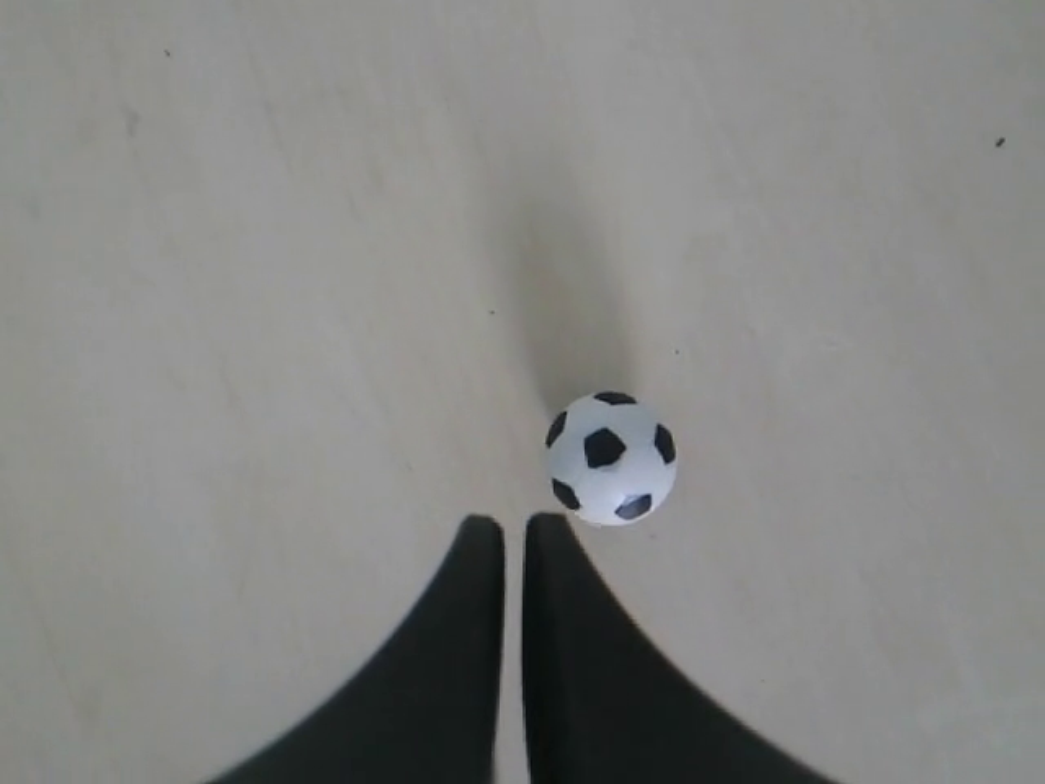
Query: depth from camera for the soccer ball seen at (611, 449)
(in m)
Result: About 0.197 m from the camera.
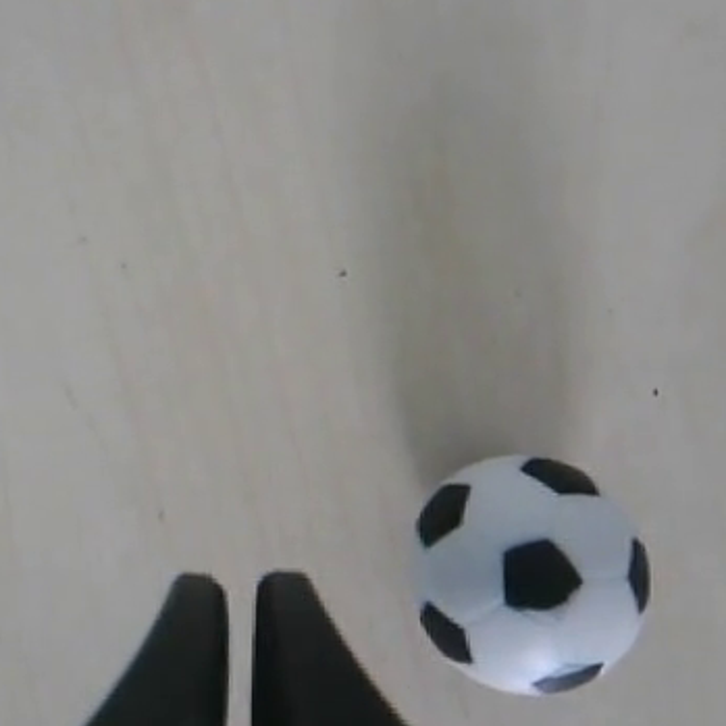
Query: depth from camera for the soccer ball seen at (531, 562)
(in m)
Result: About 0.139 m from the camera.
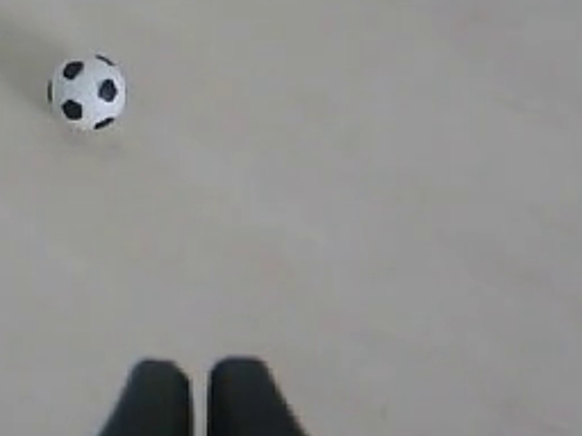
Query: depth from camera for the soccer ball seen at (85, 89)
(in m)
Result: About 0.500 m from the camera.
